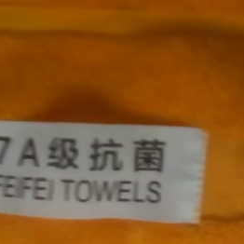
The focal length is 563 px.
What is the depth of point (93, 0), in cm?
17.8
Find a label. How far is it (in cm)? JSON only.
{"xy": [81, 170], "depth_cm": 17.6}
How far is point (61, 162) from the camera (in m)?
0.18
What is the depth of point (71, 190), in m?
0.18
